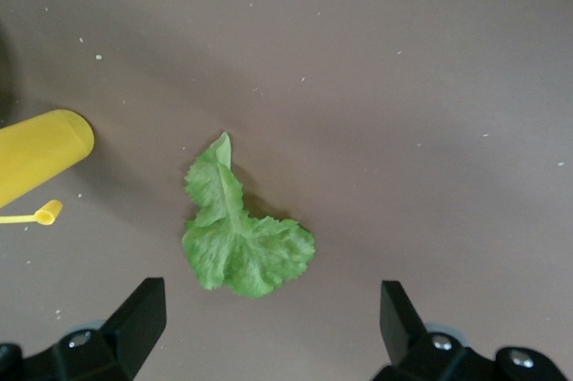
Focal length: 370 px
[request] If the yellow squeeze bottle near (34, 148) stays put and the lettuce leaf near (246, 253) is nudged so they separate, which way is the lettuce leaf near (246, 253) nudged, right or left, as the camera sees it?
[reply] right
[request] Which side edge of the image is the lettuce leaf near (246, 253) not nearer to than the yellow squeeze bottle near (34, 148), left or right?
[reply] left
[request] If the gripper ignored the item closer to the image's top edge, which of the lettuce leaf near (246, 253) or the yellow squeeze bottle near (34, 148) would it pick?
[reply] the lettuce leaf
